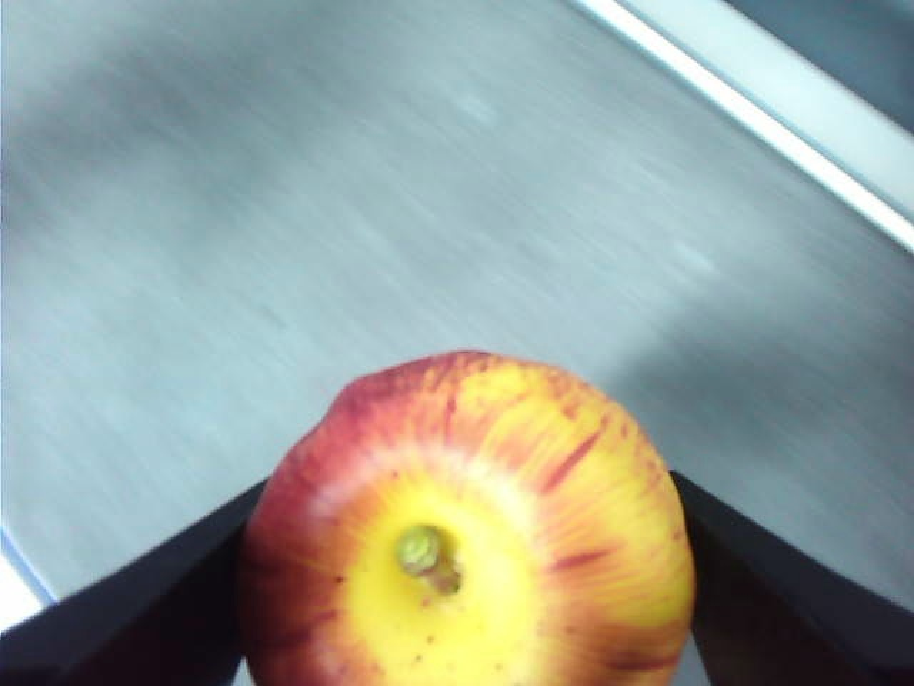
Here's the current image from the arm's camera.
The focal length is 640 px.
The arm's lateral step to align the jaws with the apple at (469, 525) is 1 mm to the left.
